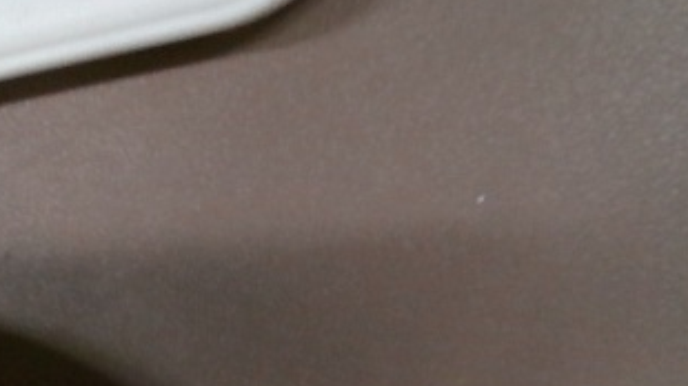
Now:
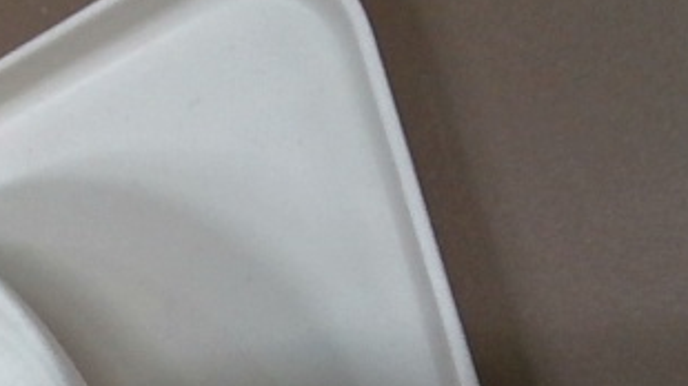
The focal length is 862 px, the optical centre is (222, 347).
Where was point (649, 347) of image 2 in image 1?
out of view
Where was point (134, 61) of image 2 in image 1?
out of view
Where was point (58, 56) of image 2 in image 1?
out of view
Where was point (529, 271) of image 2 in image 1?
out of view
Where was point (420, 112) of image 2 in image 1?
out of view
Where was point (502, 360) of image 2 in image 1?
out of view
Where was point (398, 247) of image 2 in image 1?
out of view
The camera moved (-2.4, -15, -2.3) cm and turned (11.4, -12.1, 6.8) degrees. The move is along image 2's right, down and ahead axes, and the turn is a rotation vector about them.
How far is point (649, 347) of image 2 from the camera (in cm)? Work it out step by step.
In image 1: out of view, so can't triangulate
Depth ≈ 15.6 cm
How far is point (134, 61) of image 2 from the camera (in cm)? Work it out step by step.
In image 1: out of view, so can't triangulate
Depth ≈ 20.3 cm
